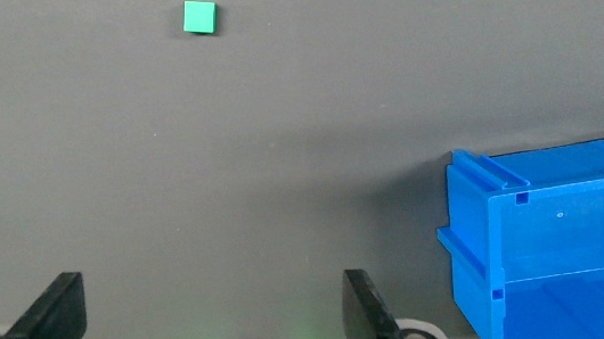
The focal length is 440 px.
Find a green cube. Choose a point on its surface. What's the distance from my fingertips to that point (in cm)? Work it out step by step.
Where the fingertips would meet: pixel (215, 300), depth ~ 16.4 cm
Green cube: pixel (200, 14), depth ~ 54.4 cm
Forward = object depth - fingertip depth = 54.4 - 16.4 = 38.0 cm
Right of the fingertips ~ -4.2 cm
Down from the fingertips ~ -20.9 cm
Distance = sqrt(forward**2 + right**2 + down**2) = sqrt(38.0**2 + (-4.2)**2 + (-20.9)**2) = 43.6 cm
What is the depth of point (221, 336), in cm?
67.8
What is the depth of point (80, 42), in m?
0.57
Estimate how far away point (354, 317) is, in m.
0.13
